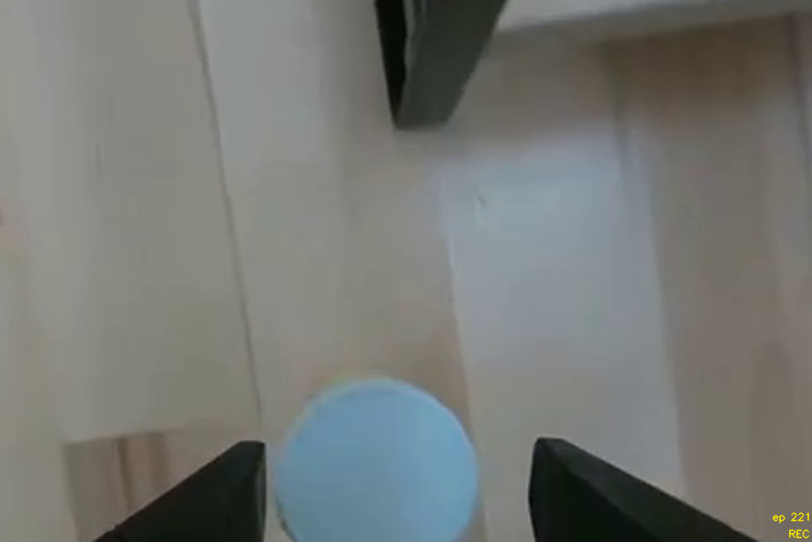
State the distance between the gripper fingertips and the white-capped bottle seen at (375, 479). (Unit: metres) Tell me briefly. Right now, the white-capped bottle seen at (375, 479) is 0.019 m from the gripper tips.
